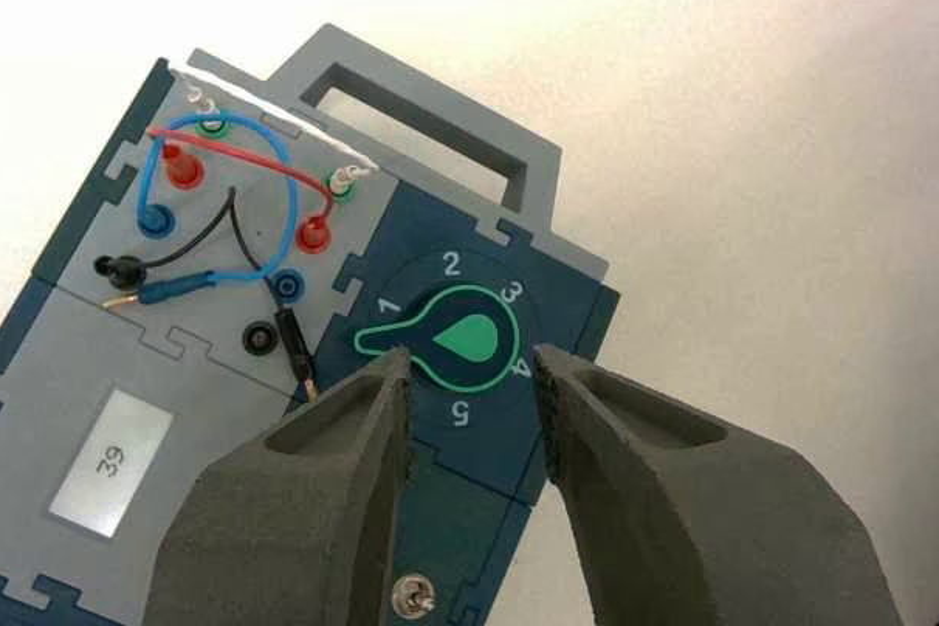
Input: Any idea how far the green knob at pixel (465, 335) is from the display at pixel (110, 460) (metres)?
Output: About 0.146 metres apart.
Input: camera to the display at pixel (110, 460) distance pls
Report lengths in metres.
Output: Close to 0.259 metres.
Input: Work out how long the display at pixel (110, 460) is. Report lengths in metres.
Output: Around 0.051 metres, longest side.
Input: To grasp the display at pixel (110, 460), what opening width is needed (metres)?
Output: Roughly 0.026 metres.
